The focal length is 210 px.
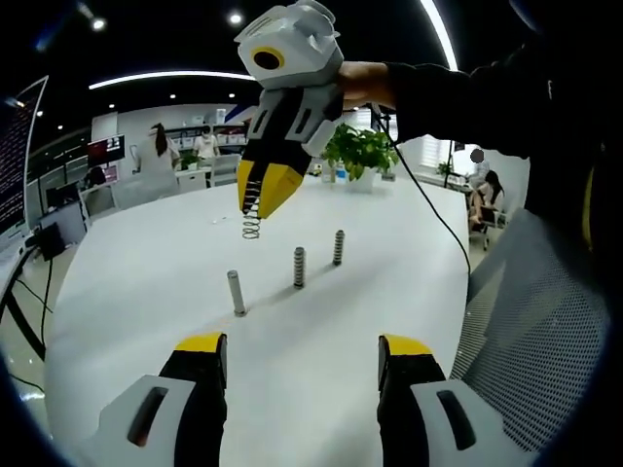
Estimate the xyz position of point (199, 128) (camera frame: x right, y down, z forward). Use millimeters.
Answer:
(-2752, -2843, 4113)

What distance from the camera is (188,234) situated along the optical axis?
0.44 meters

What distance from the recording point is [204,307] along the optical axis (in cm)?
23.0

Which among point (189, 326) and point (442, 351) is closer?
point (442, 351)

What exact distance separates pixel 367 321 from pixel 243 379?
0.493 feet

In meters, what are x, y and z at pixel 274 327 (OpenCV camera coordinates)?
(-0.037, 0.095, 0.212)

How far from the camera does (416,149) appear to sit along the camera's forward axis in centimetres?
406.1

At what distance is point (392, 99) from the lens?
191 millimetres

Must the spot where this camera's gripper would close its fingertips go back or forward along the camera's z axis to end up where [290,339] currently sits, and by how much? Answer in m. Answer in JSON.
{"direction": "forward", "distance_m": 0.083}

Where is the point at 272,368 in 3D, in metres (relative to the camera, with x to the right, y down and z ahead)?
(-0.033, 0.118, 0.164)

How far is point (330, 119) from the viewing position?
0.482 ft

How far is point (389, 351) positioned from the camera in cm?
8.3

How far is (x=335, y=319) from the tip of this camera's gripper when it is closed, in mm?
119

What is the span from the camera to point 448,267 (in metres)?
0.33

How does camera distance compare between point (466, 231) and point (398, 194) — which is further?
point (398, 194)

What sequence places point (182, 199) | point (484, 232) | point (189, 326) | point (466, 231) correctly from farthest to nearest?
point (484, 232), point (182, 199), point (466, 231), point (189, 326)

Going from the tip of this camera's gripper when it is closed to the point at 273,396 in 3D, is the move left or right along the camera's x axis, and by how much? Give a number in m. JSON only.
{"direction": "left", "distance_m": 0.033}

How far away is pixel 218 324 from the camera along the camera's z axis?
0.680ft

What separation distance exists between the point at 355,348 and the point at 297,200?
0.62 metres

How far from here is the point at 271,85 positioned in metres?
0.15

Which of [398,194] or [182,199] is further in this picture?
[398,194]

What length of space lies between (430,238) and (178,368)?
541mm

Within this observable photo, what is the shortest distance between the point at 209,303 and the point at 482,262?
1.535 feet

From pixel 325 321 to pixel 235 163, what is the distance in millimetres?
3178

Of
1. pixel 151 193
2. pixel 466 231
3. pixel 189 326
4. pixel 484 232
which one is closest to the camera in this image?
pixel 189 326

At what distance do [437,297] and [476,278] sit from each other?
4.92 inches

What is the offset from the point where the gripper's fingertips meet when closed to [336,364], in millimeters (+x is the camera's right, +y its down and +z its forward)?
(23, 58, 54)
